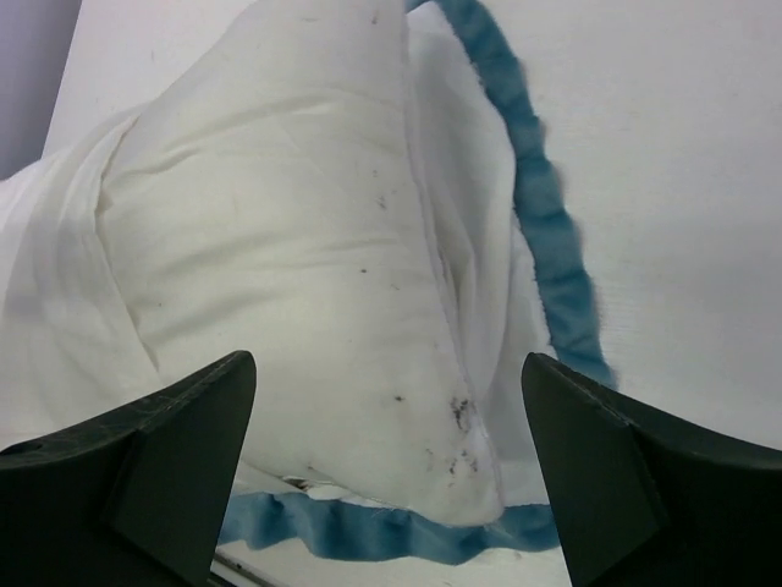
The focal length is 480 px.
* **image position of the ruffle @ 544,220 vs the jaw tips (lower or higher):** higher
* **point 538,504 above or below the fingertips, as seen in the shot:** below
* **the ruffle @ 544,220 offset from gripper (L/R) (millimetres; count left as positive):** -115
